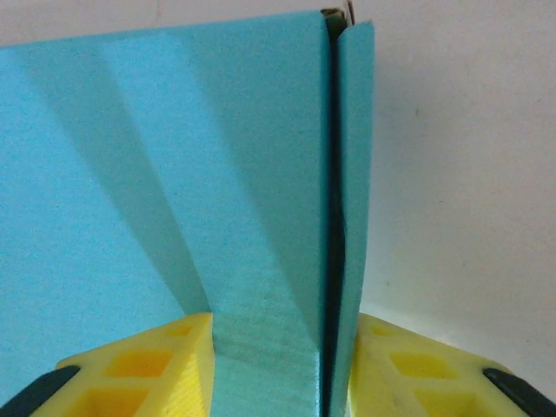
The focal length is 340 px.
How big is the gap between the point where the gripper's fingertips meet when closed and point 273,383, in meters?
0.02

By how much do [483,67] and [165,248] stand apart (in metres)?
0.10

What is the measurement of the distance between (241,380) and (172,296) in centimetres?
3.2

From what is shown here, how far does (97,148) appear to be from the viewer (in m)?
0.10

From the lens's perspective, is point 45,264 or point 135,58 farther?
point 45,264

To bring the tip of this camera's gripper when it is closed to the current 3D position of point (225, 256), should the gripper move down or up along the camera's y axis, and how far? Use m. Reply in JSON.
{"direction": "up", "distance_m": 0.021}

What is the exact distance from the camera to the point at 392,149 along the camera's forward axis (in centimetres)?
9.3

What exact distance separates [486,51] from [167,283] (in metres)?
0.10

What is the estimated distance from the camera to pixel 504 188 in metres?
0.09

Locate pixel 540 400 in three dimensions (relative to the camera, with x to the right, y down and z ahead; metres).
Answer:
(0.044, 0.032, 0.056)

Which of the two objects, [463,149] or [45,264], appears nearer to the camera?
[463,149]

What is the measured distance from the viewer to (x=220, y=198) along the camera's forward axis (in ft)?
0.29

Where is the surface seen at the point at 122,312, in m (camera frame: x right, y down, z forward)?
(-0.049, 0.033, 0.109)

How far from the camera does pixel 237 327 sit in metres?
0.10

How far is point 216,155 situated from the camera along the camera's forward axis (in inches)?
3.39

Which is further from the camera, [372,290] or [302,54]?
[372,290]

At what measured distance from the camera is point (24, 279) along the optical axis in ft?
0.39

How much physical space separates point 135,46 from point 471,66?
0.09m

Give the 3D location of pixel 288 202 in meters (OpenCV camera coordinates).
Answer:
(0.003, -0.001, 0.082)

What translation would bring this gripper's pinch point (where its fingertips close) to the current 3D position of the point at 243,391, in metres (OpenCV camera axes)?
(-0.011, 0.020, 0.006)

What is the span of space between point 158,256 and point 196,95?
0.05 m

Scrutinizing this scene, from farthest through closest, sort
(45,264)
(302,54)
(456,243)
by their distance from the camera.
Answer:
(45,264) → (456,243) → (302,54)

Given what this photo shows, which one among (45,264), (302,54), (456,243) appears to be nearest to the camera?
(302,54)

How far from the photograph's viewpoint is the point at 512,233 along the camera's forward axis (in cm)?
8.8

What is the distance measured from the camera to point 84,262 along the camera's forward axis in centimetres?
11.0

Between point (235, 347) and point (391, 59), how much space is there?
0.09 metres

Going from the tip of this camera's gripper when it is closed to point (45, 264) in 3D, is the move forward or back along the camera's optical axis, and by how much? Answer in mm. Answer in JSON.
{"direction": "forward", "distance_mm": 21}
